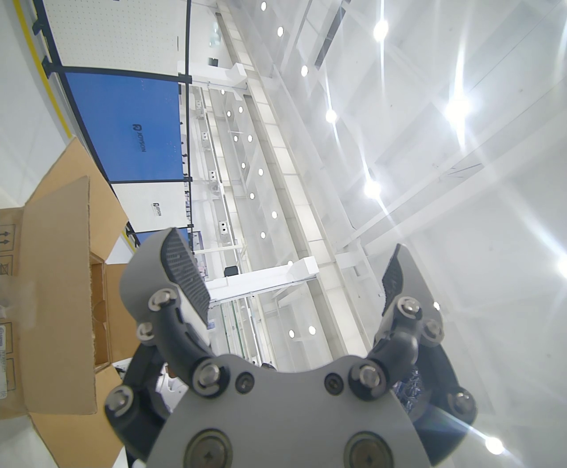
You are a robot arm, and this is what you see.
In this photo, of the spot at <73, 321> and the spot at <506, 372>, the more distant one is the spot at <506, 372>.
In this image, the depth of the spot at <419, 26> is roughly 10 feet.
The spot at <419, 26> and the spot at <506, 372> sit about 18 feet from each other.
